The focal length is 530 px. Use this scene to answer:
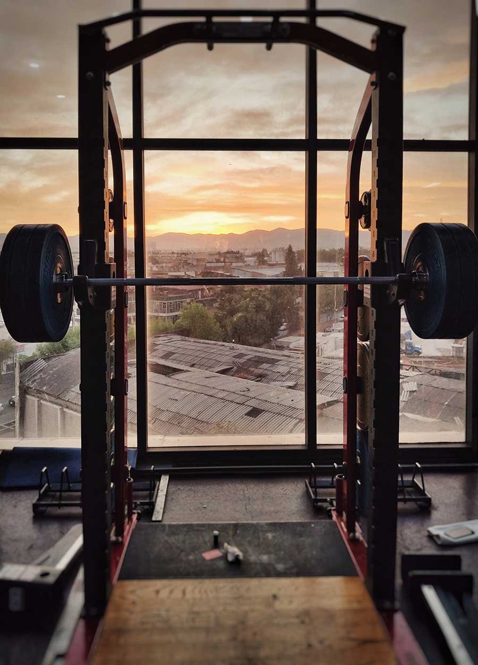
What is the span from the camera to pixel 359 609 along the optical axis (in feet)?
6.50

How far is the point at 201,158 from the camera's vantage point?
3.63 meters

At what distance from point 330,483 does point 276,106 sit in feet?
8.26

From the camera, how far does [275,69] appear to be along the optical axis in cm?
357

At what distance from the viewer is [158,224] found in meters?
3.65

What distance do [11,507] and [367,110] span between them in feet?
9.34

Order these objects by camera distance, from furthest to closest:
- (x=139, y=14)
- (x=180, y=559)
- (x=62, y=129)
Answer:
(x=62, y=129) > (x=180, y=559) > (x=139, y=14)

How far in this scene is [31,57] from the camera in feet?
11.6

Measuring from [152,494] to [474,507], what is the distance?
1898 millimetres

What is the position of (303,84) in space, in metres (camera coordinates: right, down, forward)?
(0.44, -1.68, 3.59)

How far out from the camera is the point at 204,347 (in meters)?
3.77

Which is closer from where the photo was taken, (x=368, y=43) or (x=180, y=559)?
(x=180, y=559)

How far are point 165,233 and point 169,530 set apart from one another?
1971 millimetres

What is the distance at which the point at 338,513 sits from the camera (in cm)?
281

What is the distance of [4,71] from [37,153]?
0.57m

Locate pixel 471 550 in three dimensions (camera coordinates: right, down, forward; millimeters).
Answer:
(1152, 1075, 2615)

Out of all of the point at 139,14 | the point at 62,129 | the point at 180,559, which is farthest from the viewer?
the point at 62,129

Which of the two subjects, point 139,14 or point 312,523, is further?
point 312,523

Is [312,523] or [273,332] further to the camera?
[273,332]

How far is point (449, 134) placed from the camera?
3.67 m

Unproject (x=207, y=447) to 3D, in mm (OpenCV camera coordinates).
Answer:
(-223, 808, 3734)

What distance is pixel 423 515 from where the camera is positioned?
2.99 meters

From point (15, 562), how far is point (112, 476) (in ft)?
1.89
